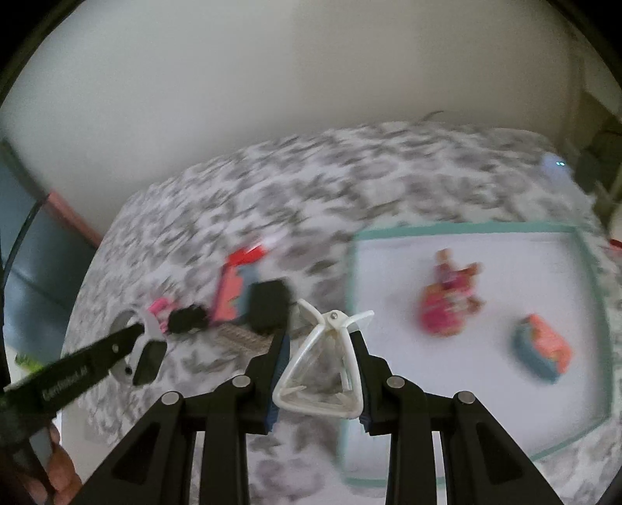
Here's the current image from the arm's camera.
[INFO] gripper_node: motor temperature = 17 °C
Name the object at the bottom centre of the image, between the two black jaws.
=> A white triangular clip-like object
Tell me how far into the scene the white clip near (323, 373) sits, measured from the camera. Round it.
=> 21 centimeters
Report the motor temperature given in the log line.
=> The motor temperature is 17 °C.
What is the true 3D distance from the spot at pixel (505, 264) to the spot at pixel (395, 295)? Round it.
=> 13 centimeters
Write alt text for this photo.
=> A black gripper holds a white object above a table with a floral-looking cloth, small items and a shallow tray.
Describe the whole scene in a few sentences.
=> A black gripper reaches over a table covered with a grey and white patterned cloth, with a white triangular clip-like object between its jaws. To the right is a white tray with a teal rim holding a pink figurine and a small orange and blue-grey object. Several small items, including red, black and pink ones, lie on the cloth to the left.
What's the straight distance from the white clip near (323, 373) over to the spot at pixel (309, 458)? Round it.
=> 9 centimeters
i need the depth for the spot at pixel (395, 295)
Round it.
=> 22 centimeters
